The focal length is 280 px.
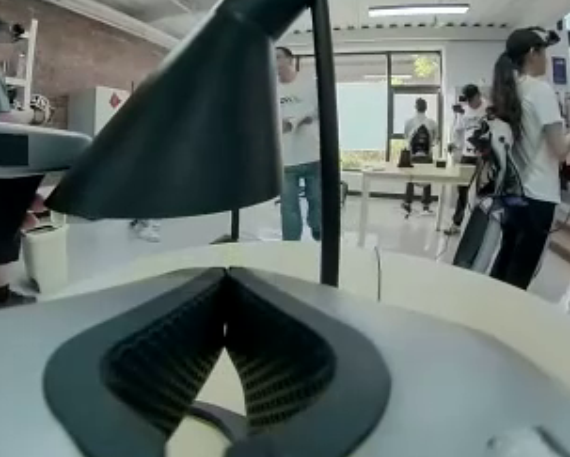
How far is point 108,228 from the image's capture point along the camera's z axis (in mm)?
2344

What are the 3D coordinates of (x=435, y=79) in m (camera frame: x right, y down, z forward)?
(2.359, -2.035, 3.734)

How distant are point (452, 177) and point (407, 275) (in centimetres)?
180.7

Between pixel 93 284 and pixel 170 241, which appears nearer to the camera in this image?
pixel 93 284

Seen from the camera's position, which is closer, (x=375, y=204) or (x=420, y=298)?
(x=420, y=298)

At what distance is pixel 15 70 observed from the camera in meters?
1.505

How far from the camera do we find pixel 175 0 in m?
2.291

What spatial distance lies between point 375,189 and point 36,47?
4717 mm

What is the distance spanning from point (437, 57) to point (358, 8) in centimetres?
159.1

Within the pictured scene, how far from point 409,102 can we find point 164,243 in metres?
3.913

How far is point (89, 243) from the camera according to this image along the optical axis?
203.2cm

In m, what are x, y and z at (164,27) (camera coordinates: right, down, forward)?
(-1.637, -2.736, 3.010)

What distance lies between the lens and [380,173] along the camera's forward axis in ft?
7.508

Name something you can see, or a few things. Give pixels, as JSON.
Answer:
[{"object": "base ring", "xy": [219, 420]}]

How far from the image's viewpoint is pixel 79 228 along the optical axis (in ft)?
7.237

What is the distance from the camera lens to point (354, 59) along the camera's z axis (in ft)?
12.864

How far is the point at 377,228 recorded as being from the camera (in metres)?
3.082
